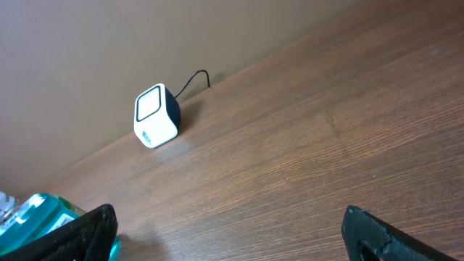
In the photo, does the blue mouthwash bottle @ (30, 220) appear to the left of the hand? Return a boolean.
true

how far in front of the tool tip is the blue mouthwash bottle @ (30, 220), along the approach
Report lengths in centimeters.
about 13.6 centimeters

